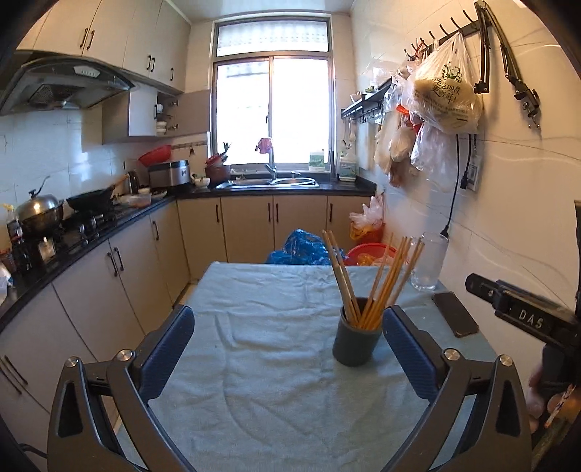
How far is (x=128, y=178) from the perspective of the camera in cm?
139.1

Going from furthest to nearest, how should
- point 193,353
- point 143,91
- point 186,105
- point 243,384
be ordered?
point 186,105 → point 143,91 → point 193,353 → point 243,384

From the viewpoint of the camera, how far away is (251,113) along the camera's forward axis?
5.987ft

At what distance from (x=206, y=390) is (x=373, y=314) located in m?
0.30

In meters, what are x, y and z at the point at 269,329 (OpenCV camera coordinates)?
(-0.038, 0.176, 0.426)

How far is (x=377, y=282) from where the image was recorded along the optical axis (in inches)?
14.03

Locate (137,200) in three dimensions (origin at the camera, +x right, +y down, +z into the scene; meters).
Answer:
(-0.950, -0.260, 1.157)

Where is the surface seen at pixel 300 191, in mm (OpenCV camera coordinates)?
(77, -339, 1467)

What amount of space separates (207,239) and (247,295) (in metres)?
1.20

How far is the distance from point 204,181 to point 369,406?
67.29 inches

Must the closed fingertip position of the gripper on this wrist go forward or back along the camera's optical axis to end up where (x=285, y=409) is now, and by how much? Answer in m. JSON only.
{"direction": "forward", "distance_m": 0.133}

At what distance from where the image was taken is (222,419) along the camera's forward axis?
0.778ft

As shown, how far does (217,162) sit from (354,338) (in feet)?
5.69

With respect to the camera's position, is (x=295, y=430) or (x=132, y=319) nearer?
(x=295, y=430)

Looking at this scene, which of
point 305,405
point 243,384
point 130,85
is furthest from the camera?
point 130,85

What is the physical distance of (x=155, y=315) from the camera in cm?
118.8

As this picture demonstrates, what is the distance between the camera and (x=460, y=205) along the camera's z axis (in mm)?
599

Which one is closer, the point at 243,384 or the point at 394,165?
the point at 243,384

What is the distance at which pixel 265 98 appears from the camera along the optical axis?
1768 mm

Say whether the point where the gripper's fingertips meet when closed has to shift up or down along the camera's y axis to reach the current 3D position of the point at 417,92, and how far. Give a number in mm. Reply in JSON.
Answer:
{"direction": "up", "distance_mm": 475}

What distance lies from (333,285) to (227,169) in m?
1.55

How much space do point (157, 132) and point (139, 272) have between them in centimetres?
125.2

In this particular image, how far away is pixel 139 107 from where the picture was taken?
1.12 meters

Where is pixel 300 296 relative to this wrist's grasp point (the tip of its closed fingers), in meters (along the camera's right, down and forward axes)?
(0.027, 0.096, 0.403)

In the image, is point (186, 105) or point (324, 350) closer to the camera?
point (324, 350)

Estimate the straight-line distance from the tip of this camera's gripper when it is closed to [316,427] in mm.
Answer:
252

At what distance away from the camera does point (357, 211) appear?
150.9 cm
